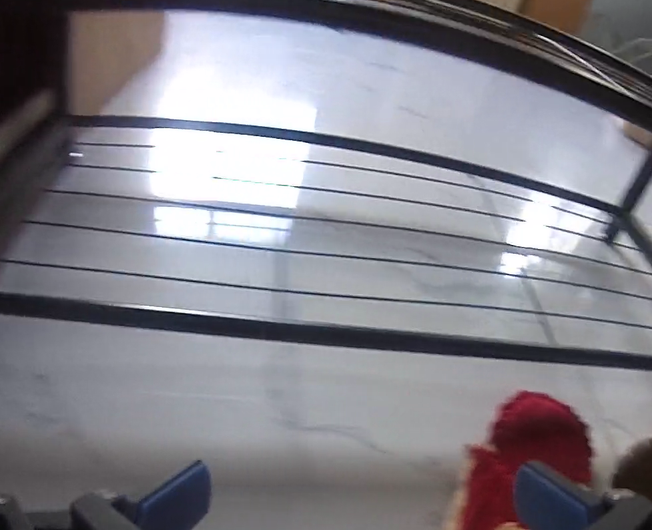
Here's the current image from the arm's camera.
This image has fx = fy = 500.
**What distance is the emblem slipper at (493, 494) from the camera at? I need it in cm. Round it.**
27

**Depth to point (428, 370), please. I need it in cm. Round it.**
39

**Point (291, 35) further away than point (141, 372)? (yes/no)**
Yes.

